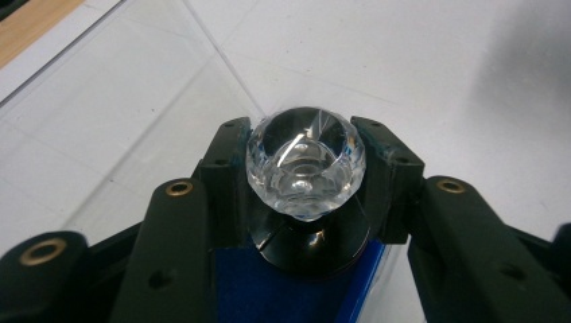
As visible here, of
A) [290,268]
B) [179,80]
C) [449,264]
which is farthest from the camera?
[179,80]

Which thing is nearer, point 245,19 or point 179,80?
point 179,80

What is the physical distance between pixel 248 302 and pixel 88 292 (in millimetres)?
75

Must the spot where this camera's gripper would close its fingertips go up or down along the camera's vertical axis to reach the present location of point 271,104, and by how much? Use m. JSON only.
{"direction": "up", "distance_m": 0.033}

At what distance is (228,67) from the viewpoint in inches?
8.21

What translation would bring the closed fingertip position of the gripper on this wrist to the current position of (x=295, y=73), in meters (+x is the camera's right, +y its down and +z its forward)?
(0.002, -0.056, 0.093)

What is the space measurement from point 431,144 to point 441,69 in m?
0.060

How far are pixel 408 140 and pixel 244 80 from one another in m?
0.114

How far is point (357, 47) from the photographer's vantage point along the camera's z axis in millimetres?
207

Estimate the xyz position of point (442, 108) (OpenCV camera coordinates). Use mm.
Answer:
(95, -33, 177)

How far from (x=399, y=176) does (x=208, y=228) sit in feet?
0.167

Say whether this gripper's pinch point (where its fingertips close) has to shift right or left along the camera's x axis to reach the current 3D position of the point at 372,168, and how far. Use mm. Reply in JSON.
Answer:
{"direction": "right", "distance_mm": 23}

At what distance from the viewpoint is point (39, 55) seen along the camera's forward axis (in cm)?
23.4

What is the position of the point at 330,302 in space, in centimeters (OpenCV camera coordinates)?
(1.8, 5.8, 12.0)

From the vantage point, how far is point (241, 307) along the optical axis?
0.122 m

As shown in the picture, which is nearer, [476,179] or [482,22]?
[476,179]

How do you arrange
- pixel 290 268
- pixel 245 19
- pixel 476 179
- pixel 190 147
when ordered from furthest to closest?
1. pixel 245 19
2. pixel 190 147
3. pixel 476 179
4. pixel 290 268

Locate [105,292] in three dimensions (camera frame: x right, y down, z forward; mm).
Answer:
(-39, 29, 63)

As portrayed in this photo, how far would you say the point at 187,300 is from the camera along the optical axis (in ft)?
0.156

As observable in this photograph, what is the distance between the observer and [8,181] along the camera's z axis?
18.0 centimetres

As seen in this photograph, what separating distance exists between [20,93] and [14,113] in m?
0.019

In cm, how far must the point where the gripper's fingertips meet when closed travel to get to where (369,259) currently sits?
5.8

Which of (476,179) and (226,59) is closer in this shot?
(476,179)

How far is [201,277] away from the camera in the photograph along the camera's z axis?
0.170 ft

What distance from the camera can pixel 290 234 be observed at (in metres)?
0.112

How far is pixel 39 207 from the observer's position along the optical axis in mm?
170

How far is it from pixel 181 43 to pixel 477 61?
212 millimetres
